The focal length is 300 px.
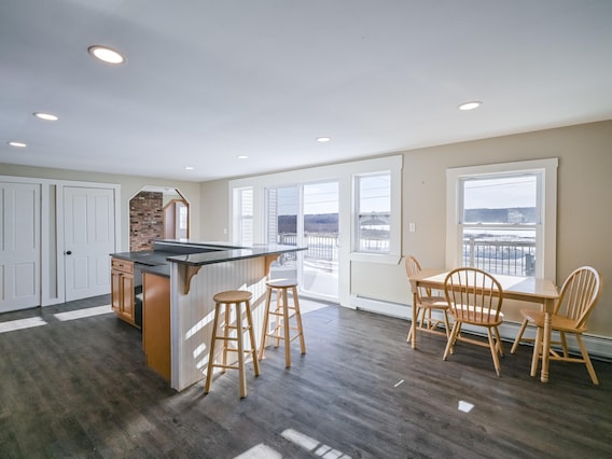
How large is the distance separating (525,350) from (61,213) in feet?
22.4

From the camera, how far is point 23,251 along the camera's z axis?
4.71 metres

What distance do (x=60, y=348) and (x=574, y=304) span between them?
5.15 m

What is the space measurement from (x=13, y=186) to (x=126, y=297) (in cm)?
276

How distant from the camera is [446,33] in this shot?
1.55m

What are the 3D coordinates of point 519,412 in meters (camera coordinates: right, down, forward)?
(1.50, 1.29, 2.17)

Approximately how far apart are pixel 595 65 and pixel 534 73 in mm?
307

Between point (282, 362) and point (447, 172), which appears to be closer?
point (282, 362)

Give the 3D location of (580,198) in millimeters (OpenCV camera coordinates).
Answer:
(2719, -306, 3060)

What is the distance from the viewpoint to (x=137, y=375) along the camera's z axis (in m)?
2.67

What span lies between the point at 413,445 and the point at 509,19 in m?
2.35

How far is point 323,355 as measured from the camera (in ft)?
10.1

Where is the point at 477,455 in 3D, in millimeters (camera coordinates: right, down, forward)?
(990, 1301, 1770)

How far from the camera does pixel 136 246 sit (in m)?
8.11

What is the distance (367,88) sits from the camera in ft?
7.17

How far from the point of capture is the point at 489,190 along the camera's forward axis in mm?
3616

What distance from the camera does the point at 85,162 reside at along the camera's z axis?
4.62 metres

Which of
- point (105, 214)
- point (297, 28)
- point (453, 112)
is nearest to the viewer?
point (297, 28)

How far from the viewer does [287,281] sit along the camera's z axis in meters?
3.10

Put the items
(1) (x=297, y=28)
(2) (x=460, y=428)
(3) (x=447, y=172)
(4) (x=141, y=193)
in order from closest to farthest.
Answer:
(1) (x=297, y=28) → (2) (x=460, y=428) → (3) (x=447, y=172) → (4) (x=141, y=193)

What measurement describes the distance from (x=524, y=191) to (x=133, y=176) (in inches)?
253

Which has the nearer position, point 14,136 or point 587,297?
point 587,297

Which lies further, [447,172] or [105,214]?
[105,214]
